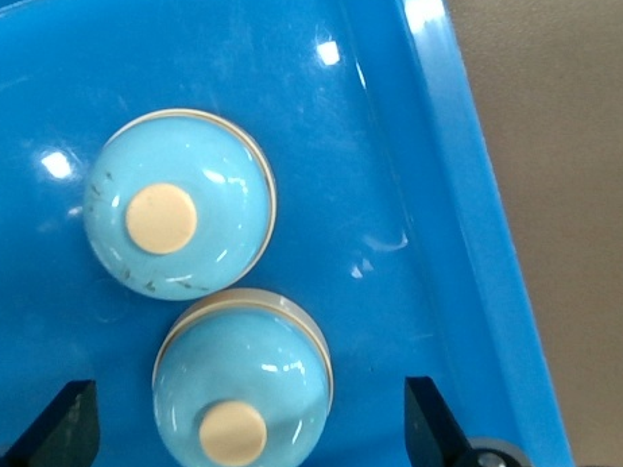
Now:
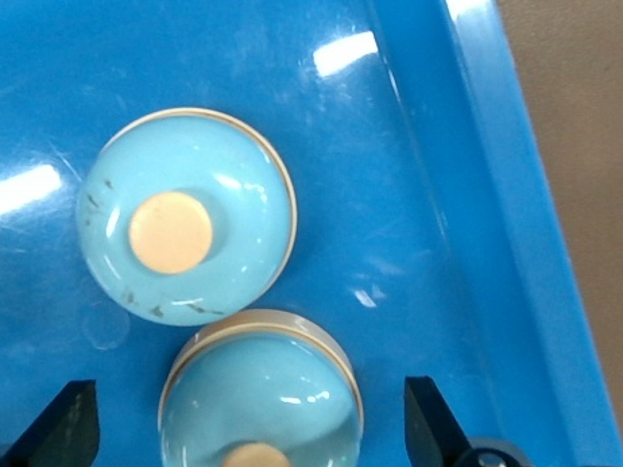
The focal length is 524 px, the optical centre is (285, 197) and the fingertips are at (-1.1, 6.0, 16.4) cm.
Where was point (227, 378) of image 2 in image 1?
[212, 346]
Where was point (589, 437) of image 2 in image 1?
[533, 414]
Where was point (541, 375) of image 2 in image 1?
[490, 354]
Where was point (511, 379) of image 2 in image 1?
[467, 357]
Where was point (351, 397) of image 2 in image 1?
[321, 367]
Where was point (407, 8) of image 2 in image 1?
[375, 22]
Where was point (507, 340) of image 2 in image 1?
[463, 321]
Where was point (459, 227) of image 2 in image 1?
[420, 218]
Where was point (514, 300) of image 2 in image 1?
[466, 284]
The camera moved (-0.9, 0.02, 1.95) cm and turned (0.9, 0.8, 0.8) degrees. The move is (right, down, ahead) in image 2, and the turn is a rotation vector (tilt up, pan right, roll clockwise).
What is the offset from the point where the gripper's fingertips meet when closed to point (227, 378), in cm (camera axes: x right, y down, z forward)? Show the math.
Match in image 1: (212, 346)
Lens distortion: small
With the camera's turn undone = (212, 346) rotated by (-0.9, -0.8, -0.8) degrees = (206, 356)
Disparity in y = 356 - 378 = -22 px
Pixels from centre = 356 - 197 = 159 px
Depth = (focal length × move down - pixels from centre × move ahead) / disparity = (524 × 0.02 - 159 × 1.95) / (-22) = (10.48 - 310.05) / (-22) = -299.57 / (-22) = 13.6 cm
Right of the camera = (x - centre x) × depth / focal length = (227 - 285) × 13.6 / 524 = -1.5 cm
Down from the camera = (y - centre y) × depth / focal length = (378 - 197) × 13.6 / 524 = 4.7 cm
Offset = (right, down, depth) - fingertips = (-1.5, 4.7, 13.6) - (-1.1, 6.0, 16.4) = (-0.4, -1.3, -2.8) cm
Would closing now pinch that exact spot? maybe
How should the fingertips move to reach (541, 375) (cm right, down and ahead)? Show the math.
Match in image 1: (490, 354)
Lens distortion: small
With the camera's turn undone = (490, 354) rotated by (-0.9, -0.8, -0.8) degrees = (485, 359)
Disparity in x = 485 - 541 = -56 px
Pixels from centre = 485 - 285 = 200 px
Depth = (focal length × move right - pixels from centre × move ahead) / disparity = (524 × (-0.9) - 200 × 1.95) / (-56) = (-471.6 - 390) / (-56) = -861.6 / (-56) = 15.4 cm
Right of the camera = (x - centre x) × depth / focal length = (541 - 285) × 15.4 / 524 = 7.5 cm
Down from the camera = (y - centre y) × depth / focal length = (375 - 197) × 15.4 / 524 = 5.2 cm
Offset = (right, down, depth) - fingertips = (7.5, 5.2, 15.4) - (-1.1, 6.0, 16.4) = (8.6, -0.8, -1.0) cm
Would closing now pinch that exact spot? no
